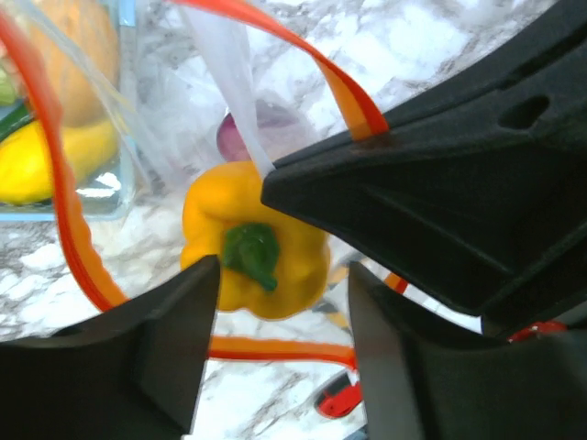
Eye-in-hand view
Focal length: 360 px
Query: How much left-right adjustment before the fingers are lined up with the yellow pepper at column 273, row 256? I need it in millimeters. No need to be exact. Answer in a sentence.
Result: With respect to the gripper tips, the lateral displacement of the yellow pepper at column 273, row 256 is 3 mm to the left.
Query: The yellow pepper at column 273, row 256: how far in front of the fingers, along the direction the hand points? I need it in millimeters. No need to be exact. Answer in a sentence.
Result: Projected onto the approach axis, the distance from the fingertips to the yellow pepper at column 273, row 256 comes to 7 mm.
